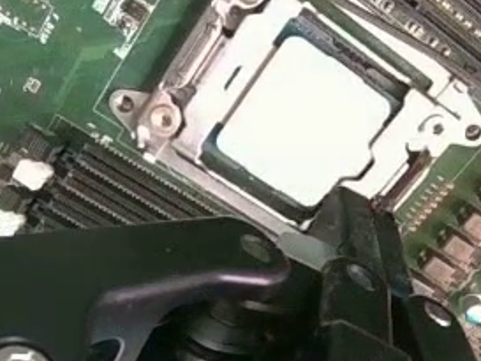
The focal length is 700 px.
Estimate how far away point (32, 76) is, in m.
0.213
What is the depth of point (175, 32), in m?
0.208
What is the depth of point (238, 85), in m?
0.209
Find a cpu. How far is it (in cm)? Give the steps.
Location: (307, 118)
Edge pixels: (252, 87), (365, 168)
Size in pixels = √((365 − 252)² + (168 − 87)²) = 139 px
True size ≈ 4.4 cm
Distance from the camera = focal length × true size ÷ size in pixels = 700 × 4.4 ÷ 139 = 22.2 cm
